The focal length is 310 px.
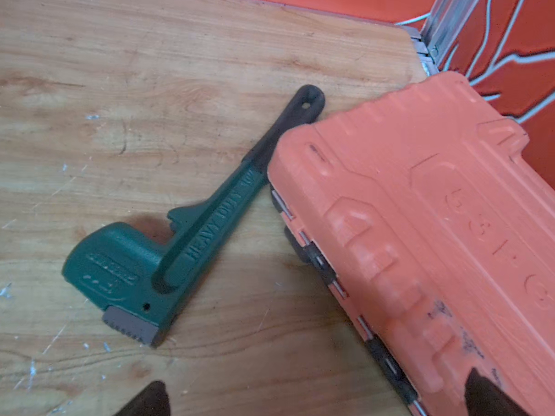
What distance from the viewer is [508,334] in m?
0.139

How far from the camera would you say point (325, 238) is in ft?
0.537

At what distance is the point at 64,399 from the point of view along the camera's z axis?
15.9 cm

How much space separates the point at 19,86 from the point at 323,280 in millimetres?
246

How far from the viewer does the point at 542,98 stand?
0.838 feet

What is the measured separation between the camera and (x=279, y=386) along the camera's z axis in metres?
0.172

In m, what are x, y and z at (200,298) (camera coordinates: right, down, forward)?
(-0.044, 0.050, 0.187)

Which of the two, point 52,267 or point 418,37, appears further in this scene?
point 418,37

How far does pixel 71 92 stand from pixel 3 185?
7.9 centimetres

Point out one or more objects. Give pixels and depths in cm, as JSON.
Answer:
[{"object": "ribbed case", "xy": [507, 261], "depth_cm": 16.0}, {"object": "pipe wrench", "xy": [154, 256], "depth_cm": 17.4}]

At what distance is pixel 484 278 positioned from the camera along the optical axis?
15.2cm

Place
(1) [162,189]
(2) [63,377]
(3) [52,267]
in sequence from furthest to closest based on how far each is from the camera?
(1) [162,189] > (3) [52,267] > (2) [63,377]

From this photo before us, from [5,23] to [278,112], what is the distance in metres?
0.220

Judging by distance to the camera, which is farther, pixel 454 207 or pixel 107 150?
pixel 107 150

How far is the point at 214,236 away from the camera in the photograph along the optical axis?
191 millimetres

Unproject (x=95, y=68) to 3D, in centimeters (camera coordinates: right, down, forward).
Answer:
(-13.7, -9.9, 26.2)

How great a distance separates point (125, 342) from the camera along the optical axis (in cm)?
17.3

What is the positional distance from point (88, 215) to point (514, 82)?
0.377 metres
